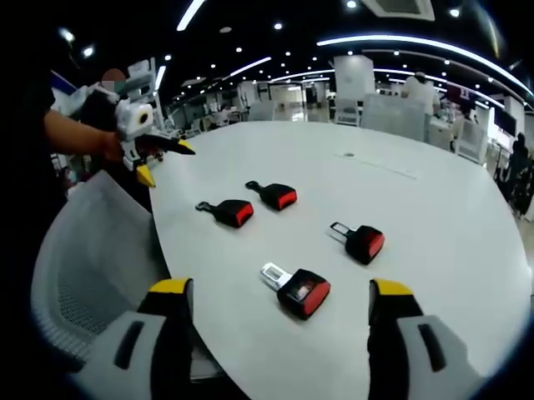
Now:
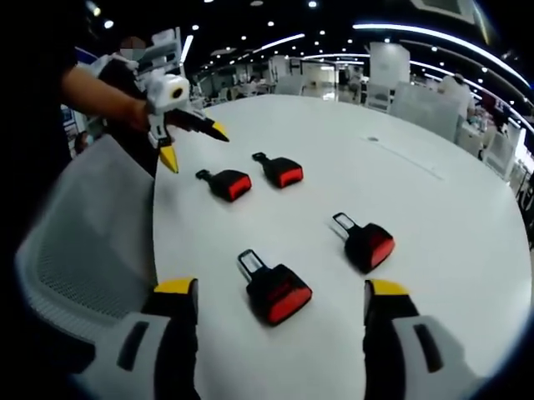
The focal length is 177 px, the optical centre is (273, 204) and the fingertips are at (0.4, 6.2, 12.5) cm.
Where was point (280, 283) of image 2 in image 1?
[305, 283]
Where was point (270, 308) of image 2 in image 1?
[302, 303]
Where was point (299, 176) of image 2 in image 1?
[294, 198]
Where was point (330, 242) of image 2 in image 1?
[332, 246]
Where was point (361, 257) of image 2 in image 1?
[360, 252]
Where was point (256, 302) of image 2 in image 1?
[286, 303]
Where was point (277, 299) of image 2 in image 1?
[306, 294]
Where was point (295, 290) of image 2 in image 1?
[319, 285]
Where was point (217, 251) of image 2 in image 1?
[238, 270]
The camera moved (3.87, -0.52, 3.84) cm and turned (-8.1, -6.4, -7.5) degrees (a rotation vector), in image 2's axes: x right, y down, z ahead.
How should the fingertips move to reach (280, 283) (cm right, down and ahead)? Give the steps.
In image 1: (305, 283)
Lens distortion: small
Without the rotation = (305, 283) rotated by (8.1, 6.4, 7.5) degrees = (315, 261)
Disparity in x = 315 − 280 = 35 px
Pixels from centre = 315 − 273 = 42 px
Depth = (focal length × move right − pixels from centre × move ahead) ÷ disparity = (177 × 3.87 − 42 × 3.84) ÷ 35 = (684.99 − 161.28) ÷ 35 = 523.71 ÷ 35 = 15.0 cm
Right of the camera ≈ 0.7 cm
Down from the camera ≈ 7.3 cm
From the fingertips = (right, down, depth) − fingertips = (0.7, 7.3, 15.0) − (0.4, 6.2, 12.5) = (0.3, 1.1, 2.5) cm
Between the fingers? no
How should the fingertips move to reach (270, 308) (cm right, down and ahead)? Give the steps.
In image 1: (302, 303)
Lens distortion: significant, but it mostly cancels in the depth
Without the rotation = (302, 303) rotated by (8.1, 6.4, 7.5) degrees = (309, 278)
Disparity in x = 309 − 270 = 39 px
Pixels from centre = 309 − 273 = 36 px
Depth = (focal length × move right − pixels from centre × move ahead) ÷ disparity = (177 × 3.87 − 36 × 3.84) ÷ 39 = (684.99 − 138.24) ÷ 39 = 546.75 ÷ 39 = 14.0 cm
Right of the camera ≈ -0.2 cm
Down from the camera ≈ 9.5 cm
From the fingertips = (right, down, depth) − fingertips = (-0.2, 9.5, 14.0) − (0.4, 6.2, 12.5) = (-0.6, 3.3, 1.5) cm
Between the fingers? no
